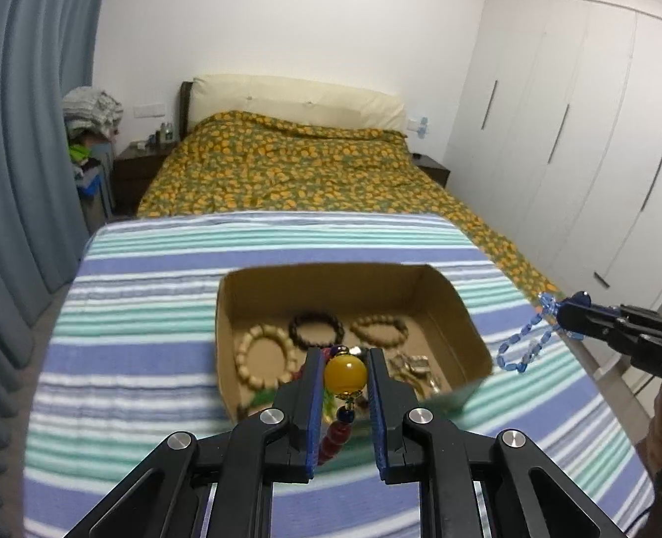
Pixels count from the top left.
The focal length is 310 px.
In camera coordinates, the point at [445, 29] has a depth of 1.94 m.
In camera coordinates, the point at [330, 146] has a depth of 1.97 m.
In camera coordinates, the point at [93, 301] has a depth of 0.37 m.
In camera coordinates, the point at [180, 360] has a depth of 0.34 m.
In camera coordinates, the point at [254, 468] has a depth of 0.06 m.
In camera coordinates, the point at [484, 65] has a depth of 2.03 m.
In this image, the depth of the point at [184, 122] is roughly 1.86 m.
